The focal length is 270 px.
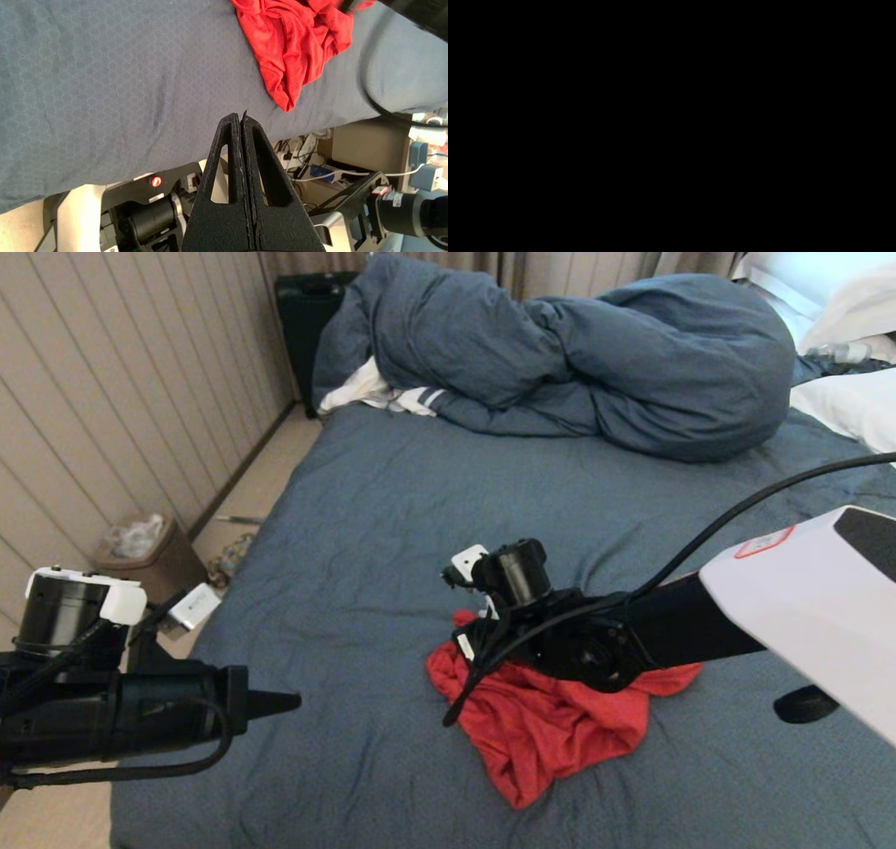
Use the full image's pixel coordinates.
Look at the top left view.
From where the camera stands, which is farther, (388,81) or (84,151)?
(388,81)

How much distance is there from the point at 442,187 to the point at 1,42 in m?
1.55

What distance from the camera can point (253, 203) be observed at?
0.275 ft

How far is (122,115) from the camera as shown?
248 millimetres

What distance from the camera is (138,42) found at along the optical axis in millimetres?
240

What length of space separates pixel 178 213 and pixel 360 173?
3.220 feet

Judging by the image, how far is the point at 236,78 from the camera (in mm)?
337

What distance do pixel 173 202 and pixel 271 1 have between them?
1.965 feet

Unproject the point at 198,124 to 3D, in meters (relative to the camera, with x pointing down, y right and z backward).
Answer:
(-0.001, -0.031, -0.322)

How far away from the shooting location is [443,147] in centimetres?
113.7

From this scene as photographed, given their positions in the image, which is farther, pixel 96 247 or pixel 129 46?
pixel 96 247

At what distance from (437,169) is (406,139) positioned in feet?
0.65

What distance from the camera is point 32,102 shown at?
7.63 inches

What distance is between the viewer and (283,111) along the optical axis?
0.42m

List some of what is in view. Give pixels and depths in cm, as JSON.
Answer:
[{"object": "garment", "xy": [293, 34], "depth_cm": 34.0}]

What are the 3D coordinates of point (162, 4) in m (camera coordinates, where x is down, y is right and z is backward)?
(-0.115, -0.058, -0.250)

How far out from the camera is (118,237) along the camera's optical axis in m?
0.67

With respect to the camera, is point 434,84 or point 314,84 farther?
point 434,84
